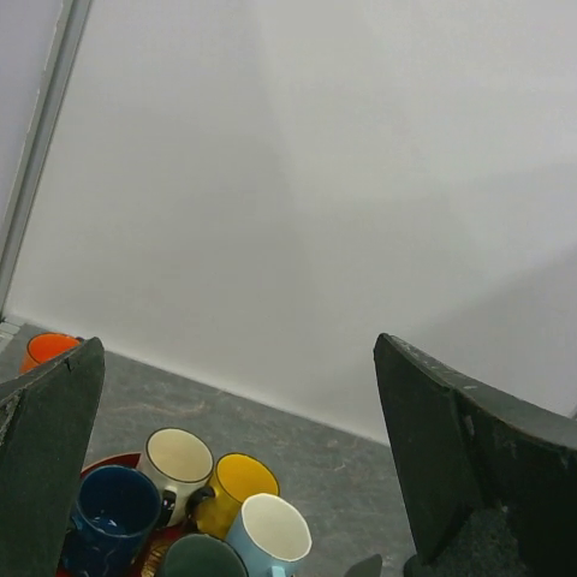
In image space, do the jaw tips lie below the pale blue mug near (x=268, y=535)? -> No.
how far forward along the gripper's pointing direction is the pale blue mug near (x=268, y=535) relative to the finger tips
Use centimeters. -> 3.4 cm ahead.
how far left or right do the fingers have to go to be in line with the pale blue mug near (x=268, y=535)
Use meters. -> 0.026 m to the right to line up with the pale blue mug near (x=268, y=535).
